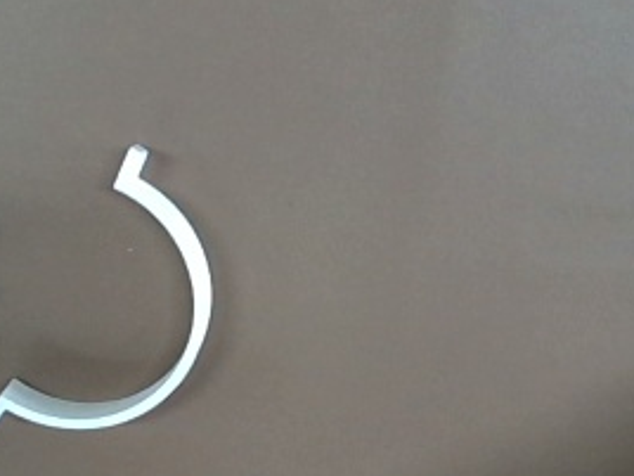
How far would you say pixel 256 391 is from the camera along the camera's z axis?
1.871 feet

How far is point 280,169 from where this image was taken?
0.546 m

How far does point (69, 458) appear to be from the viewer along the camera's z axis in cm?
57.9

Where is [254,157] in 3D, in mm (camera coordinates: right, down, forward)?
(-38, -47, 544)

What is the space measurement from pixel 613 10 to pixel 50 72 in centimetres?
32.6

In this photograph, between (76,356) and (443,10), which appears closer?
(443,10)

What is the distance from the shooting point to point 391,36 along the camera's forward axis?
0.532 meters

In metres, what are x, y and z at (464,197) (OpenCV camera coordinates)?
(0.087, -0.023, 0.548)

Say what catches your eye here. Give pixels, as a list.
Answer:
- open half ring [190, 344]

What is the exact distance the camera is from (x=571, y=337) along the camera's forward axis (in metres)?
0.563

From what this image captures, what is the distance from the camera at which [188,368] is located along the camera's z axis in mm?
558

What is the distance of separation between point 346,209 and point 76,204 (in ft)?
0.533

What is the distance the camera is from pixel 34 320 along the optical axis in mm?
562

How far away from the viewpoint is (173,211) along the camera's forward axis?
0.543 metres

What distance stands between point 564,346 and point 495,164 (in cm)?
12.0

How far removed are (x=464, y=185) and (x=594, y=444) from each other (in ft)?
0.601
